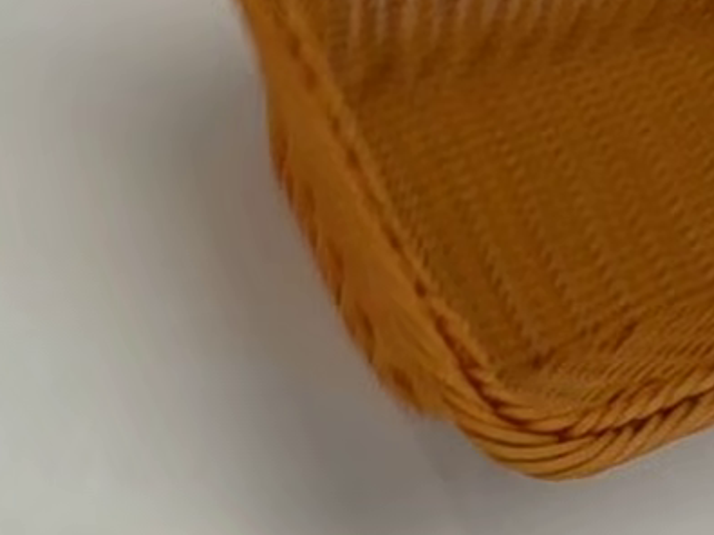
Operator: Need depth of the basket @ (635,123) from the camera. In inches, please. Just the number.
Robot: 17.8
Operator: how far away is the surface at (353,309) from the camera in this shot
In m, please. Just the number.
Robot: 0.355
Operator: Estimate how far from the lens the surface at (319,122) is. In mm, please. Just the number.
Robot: 319
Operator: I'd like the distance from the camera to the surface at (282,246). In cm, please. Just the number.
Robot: 37.5
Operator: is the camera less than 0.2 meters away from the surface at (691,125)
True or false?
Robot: False.
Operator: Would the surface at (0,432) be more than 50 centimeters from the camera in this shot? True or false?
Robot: False.
